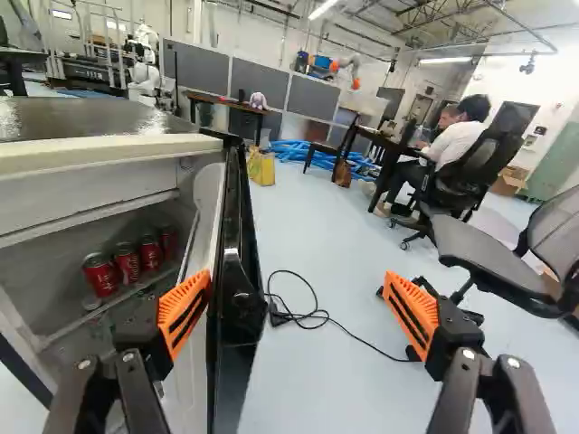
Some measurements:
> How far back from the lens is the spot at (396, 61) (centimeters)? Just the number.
661.4
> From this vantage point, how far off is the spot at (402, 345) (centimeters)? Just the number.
109.1
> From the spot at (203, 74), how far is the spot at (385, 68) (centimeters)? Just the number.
635.2
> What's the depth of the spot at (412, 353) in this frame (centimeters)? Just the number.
103.2
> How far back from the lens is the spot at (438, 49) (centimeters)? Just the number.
587.4
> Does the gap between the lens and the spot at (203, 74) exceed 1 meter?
yes
